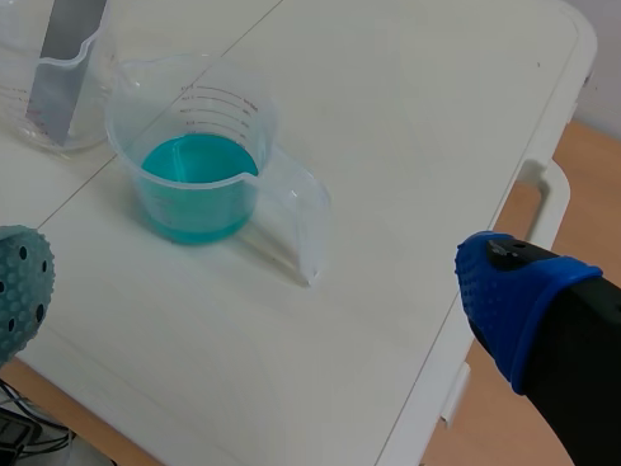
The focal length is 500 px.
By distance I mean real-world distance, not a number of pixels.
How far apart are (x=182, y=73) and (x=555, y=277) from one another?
0.893 feet

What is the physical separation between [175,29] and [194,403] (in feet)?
1.062

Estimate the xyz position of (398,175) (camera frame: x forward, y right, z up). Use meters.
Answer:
(0.399, 0.070, 0.046)

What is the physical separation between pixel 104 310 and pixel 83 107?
0.142 meters

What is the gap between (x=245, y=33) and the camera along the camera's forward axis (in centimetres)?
45.2

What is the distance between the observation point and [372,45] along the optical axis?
0.470 metres

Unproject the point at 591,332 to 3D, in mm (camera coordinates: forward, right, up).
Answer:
(79, 45, -16)

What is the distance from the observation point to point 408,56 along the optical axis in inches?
18.48

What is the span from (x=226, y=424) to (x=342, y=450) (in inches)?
2.74

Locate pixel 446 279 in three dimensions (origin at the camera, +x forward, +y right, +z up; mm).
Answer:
(359, 97, -34)

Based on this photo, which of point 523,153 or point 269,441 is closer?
point 269,441

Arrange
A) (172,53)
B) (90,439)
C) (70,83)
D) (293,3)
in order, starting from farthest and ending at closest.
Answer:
(293,3) → (172,53) → (70,83) → (90,439)

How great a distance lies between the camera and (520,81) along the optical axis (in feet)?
1.557

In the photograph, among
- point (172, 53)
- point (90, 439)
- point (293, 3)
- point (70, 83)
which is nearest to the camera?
point (90, 439)

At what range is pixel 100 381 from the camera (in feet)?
0.947

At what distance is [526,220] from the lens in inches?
16.31

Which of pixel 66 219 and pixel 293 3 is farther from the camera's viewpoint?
pixel 293 3

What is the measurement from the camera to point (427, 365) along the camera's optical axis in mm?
325

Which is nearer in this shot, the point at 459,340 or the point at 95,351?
the point at 95,351

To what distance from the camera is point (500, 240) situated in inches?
4.13

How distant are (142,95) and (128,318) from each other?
0.138 metres

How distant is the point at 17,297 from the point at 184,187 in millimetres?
182

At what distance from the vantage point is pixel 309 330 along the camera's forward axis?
0.324 metres
